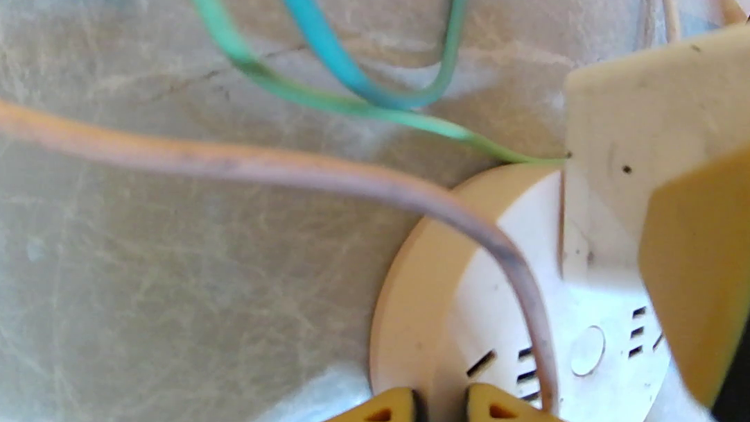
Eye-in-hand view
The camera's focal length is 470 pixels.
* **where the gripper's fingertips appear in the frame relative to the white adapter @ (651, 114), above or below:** below
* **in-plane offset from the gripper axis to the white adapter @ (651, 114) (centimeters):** 4.9 right, 5.4 up
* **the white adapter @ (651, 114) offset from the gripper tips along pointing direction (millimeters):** 13
